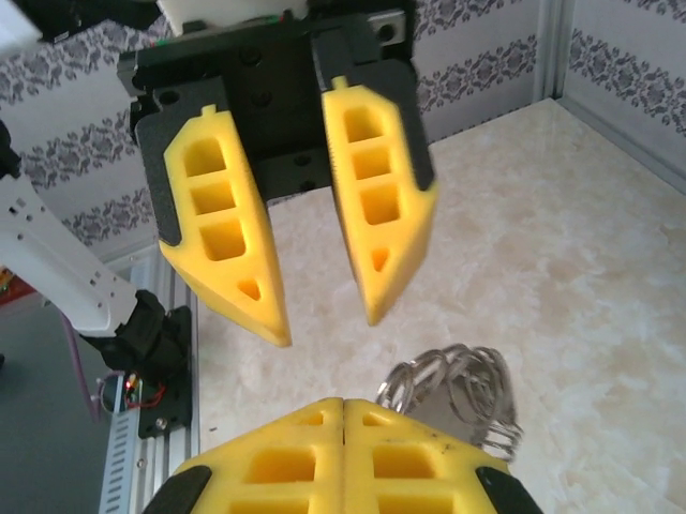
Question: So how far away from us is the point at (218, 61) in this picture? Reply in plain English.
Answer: The point at (218, 61) appears at a camera distance of 4.8 in.

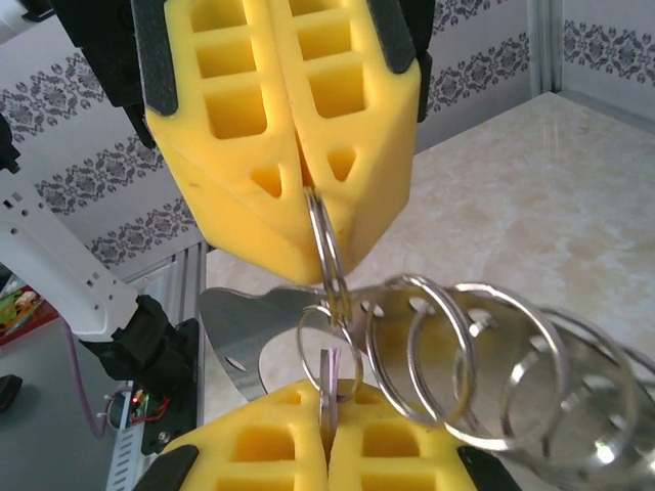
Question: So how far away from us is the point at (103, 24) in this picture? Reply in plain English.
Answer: The point at (103, 24) appears at a camera distance of 4.0 in.

